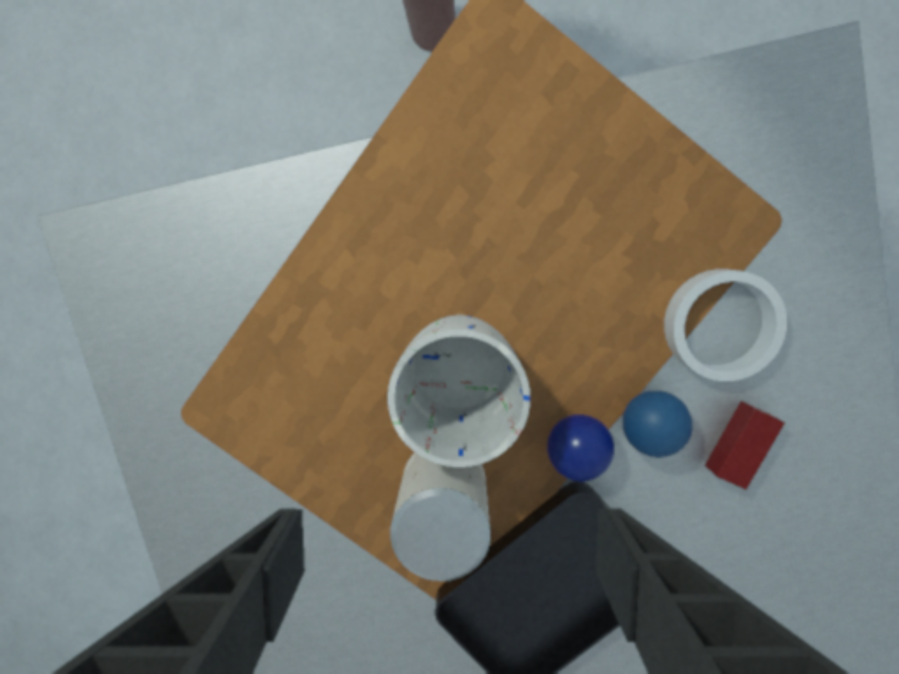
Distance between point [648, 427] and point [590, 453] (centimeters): 5.1
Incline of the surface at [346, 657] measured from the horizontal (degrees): 0
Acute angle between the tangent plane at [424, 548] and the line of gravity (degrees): 90
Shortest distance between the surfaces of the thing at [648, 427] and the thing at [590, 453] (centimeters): 1.1
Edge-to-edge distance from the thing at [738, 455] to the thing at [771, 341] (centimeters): 2.8
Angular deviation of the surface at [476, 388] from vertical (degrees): 90
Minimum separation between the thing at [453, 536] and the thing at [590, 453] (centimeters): 5.9
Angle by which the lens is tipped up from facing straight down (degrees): 10
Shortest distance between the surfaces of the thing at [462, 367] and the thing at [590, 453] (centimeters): 4.8
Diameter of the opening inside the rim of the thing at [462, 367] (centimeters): 9.0
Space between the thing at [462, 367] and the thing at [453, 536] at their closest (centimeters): 2.2
